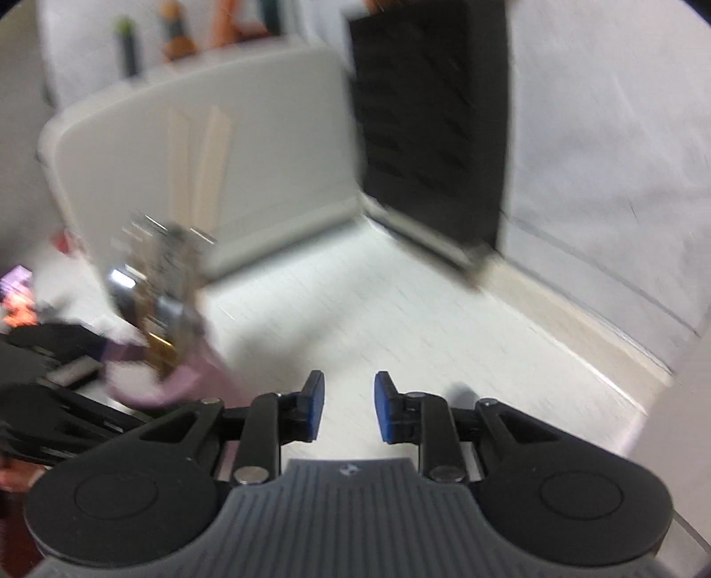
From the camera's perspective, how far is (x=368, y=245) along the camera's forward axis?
0.444 metres

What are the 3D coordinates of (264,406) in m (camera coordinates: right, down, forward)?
(-0.024, 0.030, 0.089)

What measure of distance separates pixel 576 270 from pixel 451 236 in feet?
0.396

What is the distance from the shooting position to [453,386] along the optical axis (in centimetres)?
25.9

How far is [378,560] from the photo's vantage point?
34 millimetres

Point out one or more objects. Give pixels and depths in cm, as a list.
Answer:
- holder [187, 378]: 17.5 cm

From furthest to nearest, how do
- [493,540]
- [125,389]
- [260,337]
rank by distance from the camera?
1. [260,337]
2. [125,389]
3. [493,540]

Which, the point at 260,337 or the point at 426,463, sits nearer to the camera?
the point at 426,463

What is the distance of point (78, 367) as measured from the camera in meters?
0.175

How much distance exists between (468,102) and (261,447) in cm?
25.0

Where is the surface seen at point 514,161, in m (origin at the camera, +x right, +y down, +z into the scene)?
(0.145, -0.121, 0.250)

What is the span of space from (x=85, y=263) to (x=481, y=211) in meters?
0.766

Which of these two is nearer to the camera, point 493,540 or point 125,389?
point 493,540

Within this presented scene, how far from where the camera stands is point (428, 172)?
0.281 metres

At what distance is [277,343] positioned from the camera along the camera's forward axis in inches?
12.75

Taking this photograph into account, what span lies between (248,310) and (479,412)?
326mm

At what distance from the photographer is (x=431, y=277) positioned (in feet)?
1.227

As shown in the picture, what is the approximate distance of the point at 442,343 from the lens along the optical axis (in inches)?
11.74
